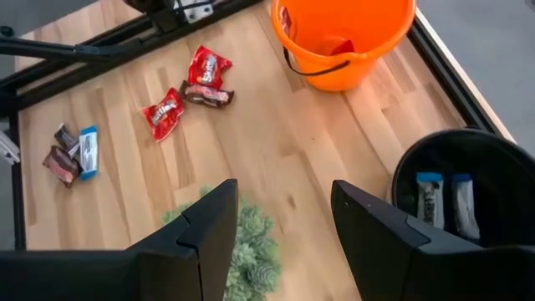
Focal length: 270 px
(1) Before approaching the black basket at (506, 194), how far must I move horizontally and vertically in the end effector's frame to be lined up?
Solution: right: 10.3 inches, down: 3.9 inches
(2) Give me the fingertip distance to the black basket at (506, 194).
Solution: 12.9 inches
